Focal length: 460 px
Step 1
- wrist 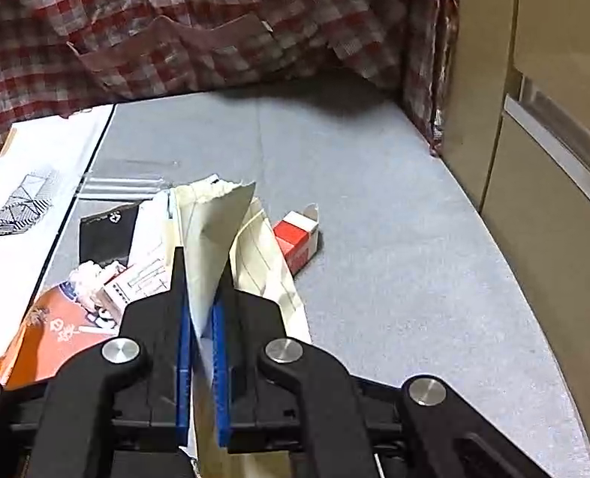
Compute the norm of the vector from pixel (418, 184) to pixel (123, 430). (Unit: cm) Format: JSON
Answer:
{"answer_cm": 40}
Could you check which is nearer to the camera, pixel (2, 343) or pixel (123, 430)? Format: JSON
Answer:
{"answer": "pixel (123, 430)"}
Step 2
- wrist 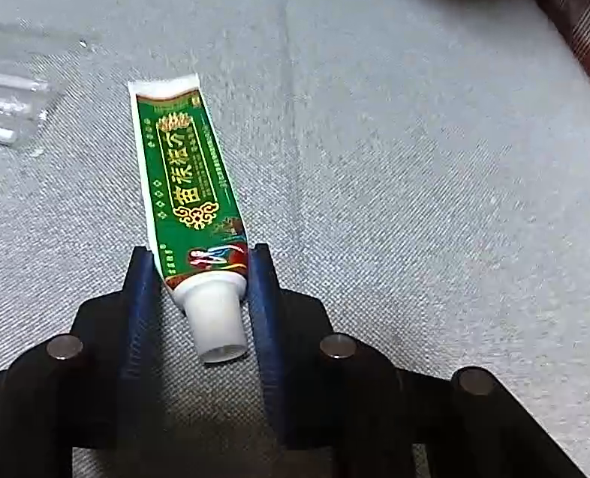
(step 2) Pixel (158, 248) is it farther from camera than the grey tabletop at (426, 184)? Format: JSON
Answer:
{"answer": false}
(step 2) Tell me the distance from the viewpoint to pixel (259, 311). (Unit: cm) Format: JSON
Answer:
{"answer_cm": 11}
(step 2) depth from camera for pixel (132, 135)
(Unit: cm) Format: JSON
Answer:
{"answer_cm": 15}
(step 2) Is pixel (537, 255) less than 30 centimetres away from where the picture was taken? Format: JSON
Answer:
{"answer": true}
